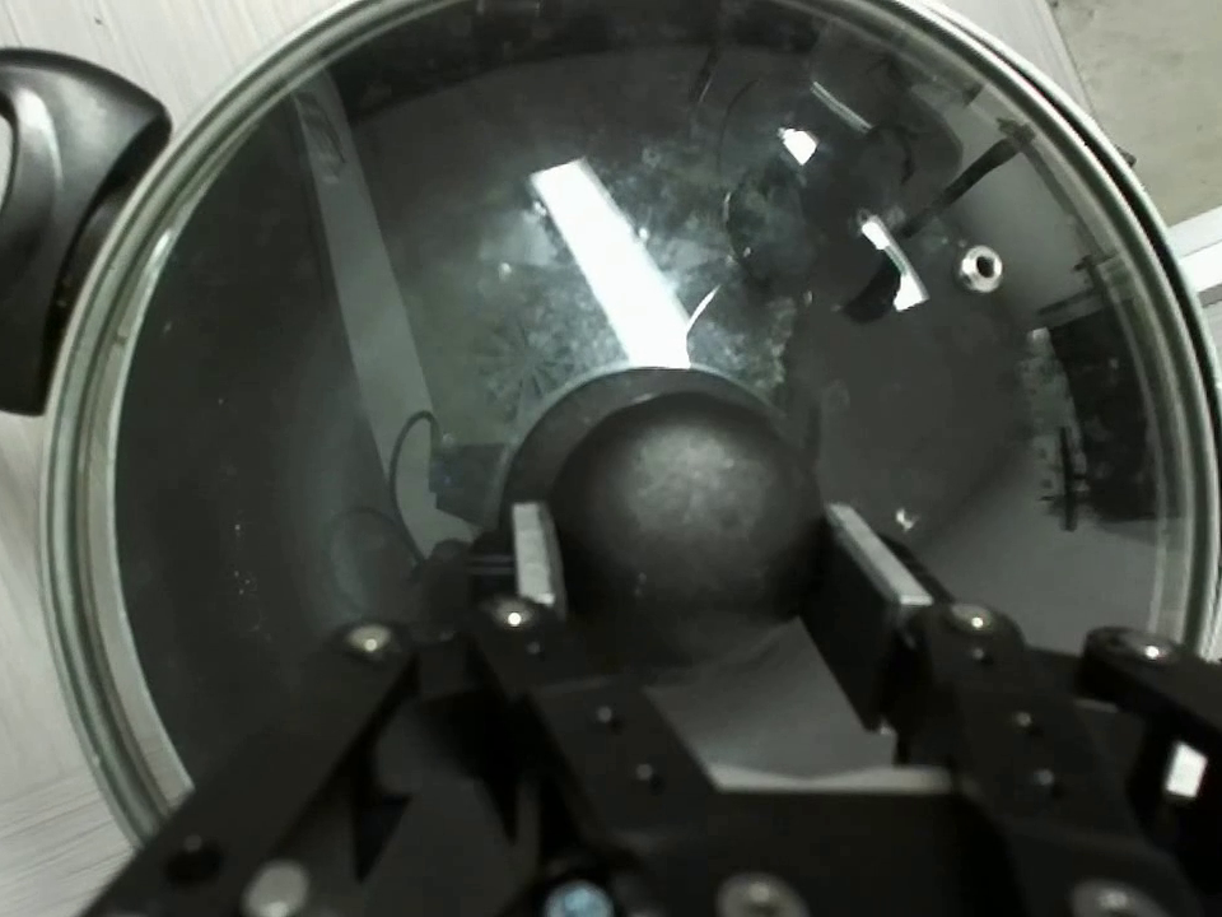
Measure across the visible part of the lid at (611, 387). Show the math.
True size ≈ 24.8 cm
Edge pixels: (56, 433), (1196, 339)
Size in the image = √((1196 - 56)² + (433 - 339)²) = 1144 px
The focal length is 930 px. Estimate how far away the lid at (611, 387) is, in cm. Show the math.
Distance from the camera = focal length · true size / size in the image = 930 · 24.8 / 1144 = 20.2 cm
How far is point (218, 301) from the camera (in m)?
0.21
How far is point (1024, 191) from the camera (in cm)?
20.9
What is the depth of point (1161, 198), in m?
1.20
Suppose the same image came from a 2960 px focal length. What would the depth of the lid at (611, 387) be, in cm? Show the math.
Distance from the camera = focal length · true size / size in the image = 2960 · 24.8 / 1144 = 64.2 cm
